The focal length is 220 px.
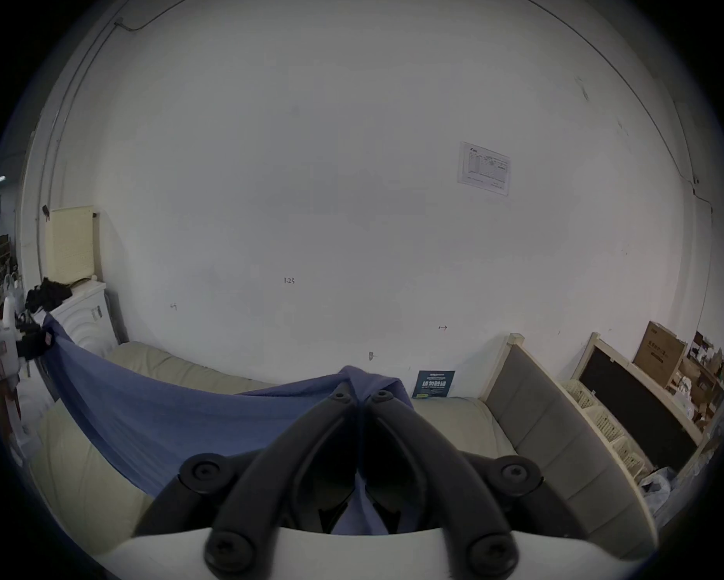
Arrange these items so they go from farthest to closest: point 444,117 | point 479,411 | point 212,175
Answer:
point 479,411 → point 212,175 → point 444,117

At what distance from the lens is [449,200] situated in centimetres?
69.9

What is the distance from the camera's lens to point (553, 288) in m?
0.771

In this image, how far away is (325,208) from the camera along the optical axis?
714 millimetres

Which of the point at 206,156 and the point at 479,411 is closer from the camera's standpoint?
the point at 206,156

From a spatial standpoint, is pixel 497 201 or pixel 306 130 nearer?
pixel 306 130

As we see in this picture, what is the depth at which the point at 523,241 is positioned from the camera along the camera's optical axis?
724mm

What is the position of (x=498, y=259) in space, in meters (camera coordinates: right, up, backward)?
(0.535, 0.121, -0.753)

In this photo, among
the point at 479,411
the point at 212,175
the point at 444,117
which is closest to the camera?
the point at 444,117

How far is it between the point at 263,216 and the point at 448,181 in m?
0.672

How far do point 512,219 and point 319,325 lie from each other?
0.870 m

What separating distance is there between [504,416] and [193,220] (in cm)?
150.9

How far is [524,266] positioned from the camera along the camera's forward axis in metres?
0.753

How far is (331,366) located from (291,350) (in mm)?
181

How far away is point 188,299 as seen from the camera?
812 mm

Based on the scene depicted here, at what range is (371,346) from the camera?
34.03 inches

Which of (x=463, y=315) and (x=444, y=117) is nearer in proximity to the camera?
(x=444, y=117)

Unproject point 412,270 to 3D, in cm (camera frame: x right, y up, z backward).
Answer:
(18.2, 6.9, -77.6)

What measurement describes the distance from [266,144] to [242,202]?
0.775ft

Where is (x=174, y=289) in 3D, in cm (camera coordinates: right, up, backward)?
(-88.7, 0.3, -80.0)

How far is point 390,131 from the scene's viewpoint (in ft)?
2.065

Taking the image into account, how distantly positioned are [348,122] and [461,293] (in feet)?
2.479

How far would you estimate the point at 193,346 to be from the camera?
34.48 inches
